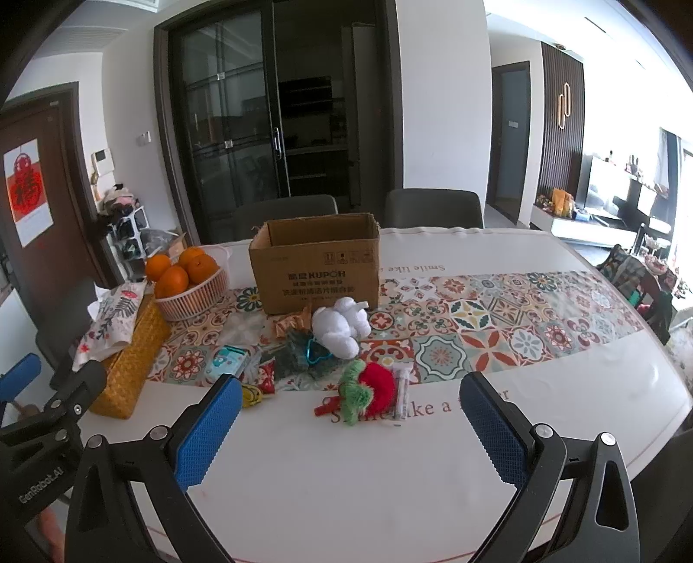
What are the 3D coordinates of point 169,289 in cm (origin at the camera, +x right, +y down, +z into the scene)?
(-38.3, -2.0, 47.1)

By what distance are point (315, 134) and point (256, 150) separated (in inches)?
77.42

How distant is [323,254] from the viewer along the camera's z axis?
0.448m

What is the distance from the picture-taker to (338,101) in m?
2.737

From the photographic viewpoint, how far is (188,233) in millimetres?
1659

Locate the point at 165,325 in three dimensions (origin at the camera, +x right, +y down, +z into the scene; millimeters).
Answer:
(-412, 59, 489)

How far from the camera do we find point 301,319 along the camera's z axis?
46.4cm

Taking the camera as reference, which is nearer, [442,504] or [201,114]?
[442,504]

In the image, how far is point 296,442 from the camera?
1.048ft

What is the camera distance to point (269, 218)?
85.3 cm

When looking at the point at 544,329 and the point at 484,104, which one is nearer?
the point at 544,329

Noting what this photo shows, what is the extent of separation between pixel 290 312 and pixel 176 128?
69.07 inches

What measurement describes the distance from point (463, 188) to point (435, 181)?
8.14 inches

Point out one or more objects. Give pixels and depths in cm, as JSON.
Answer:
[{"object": "red-and-green fuzzy plush strawberry", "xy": [367, 389], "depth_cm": 31.6}, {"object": "white desk", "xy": [347, 489], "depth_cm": 26.5}, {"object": "open brown cardboard box", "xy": [317, 264], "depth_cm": 45.9}, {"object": "white plush toy animal", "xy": [341, 325], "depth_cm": 40.3}, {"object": "thin white packet", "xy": [399, 391], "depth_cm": 35.9}]

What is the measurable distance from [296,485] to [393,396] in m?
0.185

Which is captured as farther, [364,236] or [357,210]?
[357,210]

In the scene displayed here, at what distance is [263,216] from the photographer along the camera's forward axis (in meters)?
0.848

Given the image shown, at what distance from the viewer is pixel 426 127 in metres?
1.308
